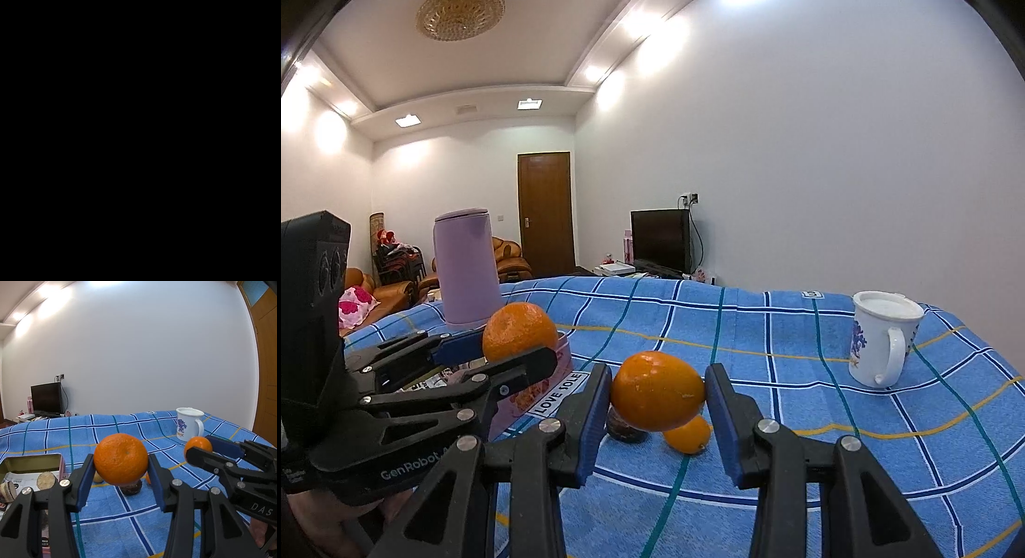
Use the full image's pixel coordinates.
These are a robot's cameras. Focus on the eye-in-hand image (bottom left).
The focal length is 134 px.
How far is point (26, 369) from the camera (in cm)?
201.7
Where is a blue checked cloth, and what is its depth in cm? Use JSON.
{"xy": [103, 510], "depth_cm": 17.2}
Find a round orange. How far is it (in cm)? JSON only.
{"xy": [121, 459], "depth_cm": 9.6}
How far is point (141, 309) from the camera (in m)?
1.065
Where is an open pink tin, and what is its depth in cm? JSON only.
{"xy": [15, 484], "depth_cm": 19.2}
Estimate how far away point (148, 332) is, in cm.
113.2
